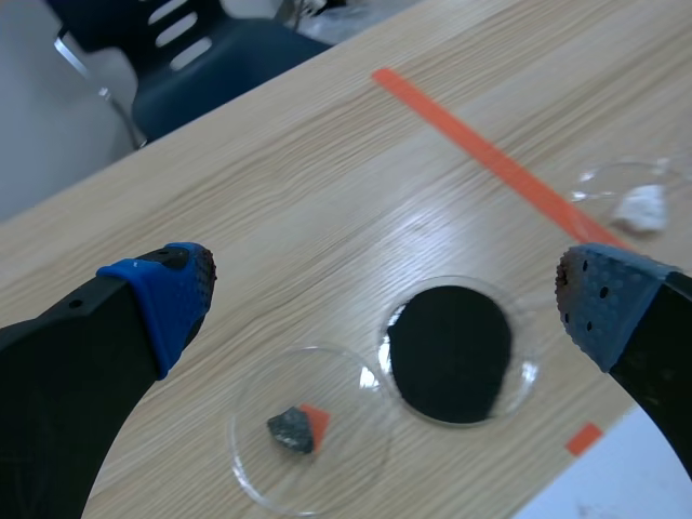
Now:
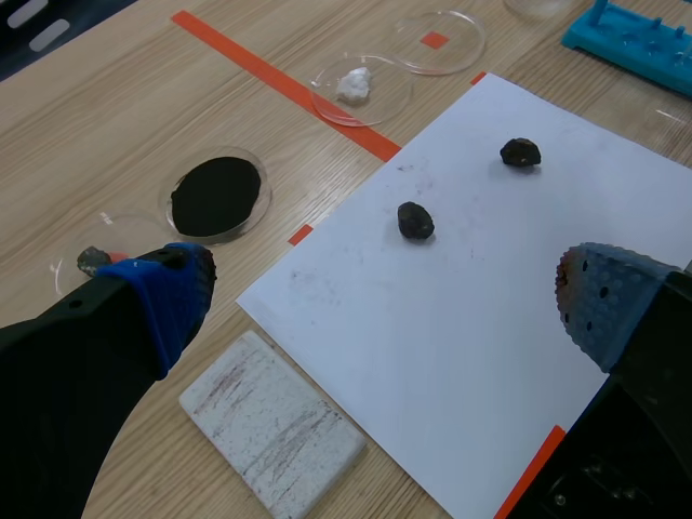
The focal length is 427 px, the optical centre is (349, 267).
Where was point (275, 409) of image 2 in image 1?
out of view
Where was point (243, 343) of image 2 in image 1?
out of view
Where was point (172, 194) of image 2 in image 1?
[388, 329]
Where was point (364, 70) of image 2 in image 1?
[660, 190]
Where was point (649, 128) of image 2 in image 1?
out of view
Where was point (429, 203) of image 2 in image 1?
out of view
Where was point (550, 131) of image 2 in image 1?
out of view
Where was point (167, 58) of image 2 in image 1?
[369, 127]
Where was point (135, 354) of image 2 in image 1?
on the gripper
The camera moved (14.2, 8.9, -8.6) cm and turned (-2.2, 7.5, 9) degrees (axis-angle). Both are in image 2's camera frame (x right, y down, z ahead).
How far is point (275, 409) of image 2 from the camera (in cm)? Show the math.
Same point in image 1: out of view, so can't triangulate
Depth by eye ≈ 25.4 cm
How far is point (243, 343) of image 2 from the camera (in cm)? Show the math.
Same point in image 1: out of view, so can't triangulate
Depth by eye ≈ 27.5 cm
